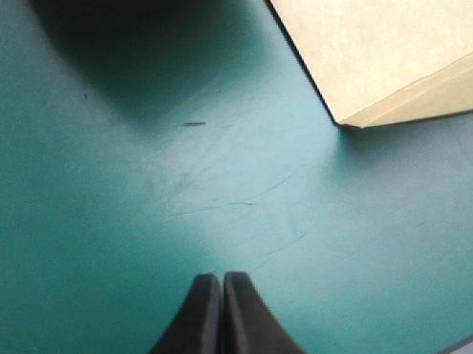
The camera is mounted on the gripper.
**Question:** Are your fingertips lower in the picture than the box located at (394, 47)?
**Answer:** Yes.

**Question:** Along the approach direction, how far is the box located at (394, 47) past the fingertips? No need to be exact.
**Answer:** Along where the gripper points, the separation between its tips and the box located at (394, 47) is 5 inches.

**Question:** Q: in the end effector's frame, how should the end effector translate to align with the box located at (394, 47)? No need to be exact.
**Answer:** The horizontal and vertical correction to target the box located at (394, 47) is 3 inches right and 2 inches up.

